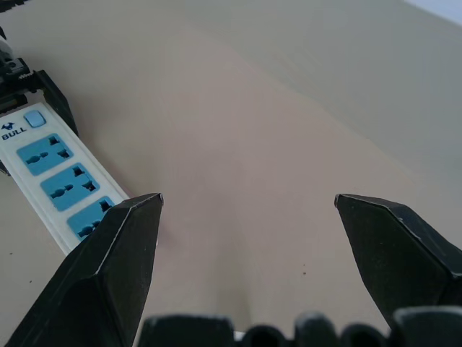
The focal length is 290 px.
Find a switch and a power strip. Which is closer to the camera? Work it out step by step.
Switch: pixel (34, 117), depth ≈ 24.5 cm
Power strip: pixel (63, 181), depth ≈ 21.7 cm
Depths: 21.7 < 24.5
Closer to the camera: power strip
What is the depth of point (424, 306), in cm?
6.3
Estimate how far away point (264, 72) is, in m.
0.38
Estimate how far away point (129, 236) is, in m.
0.07
